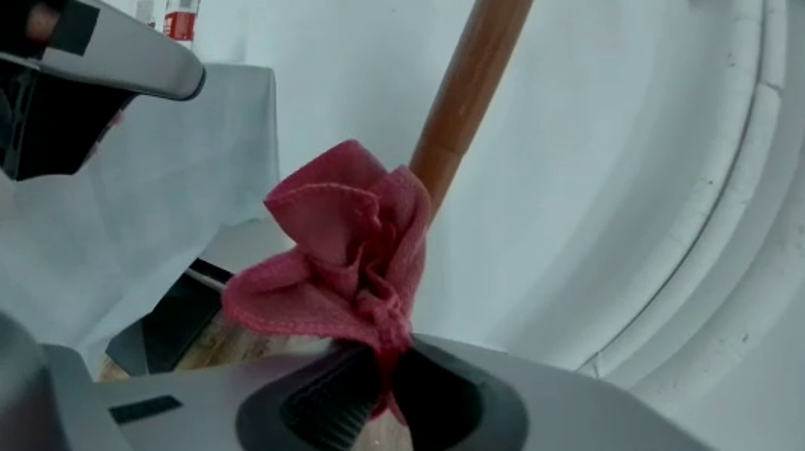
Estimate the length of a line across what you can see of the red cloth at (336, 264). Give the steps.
Real size ≈ 8.2 cm
Opposite edges: (310, 336), (376, 161)
Size in pixels = √((376 − 310)² + (336 − 161)²) = 187 px
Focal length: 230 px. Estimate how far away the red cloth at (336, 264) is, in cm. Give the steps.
Distance = focal length × real size ÷ size in pixels = 230 × 8.2 ÷ 187 = 10.1 cm
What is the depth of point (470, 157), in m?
0.361
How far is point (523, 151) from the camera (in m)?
0.340
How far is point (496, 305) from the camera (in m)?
0.489
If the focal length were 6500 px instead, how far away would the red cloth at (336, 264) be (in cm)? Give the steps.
Distance = focal length × real size ÷ size in pixels = 6500 × 8.2 ÷ 187 = 285.0 cm
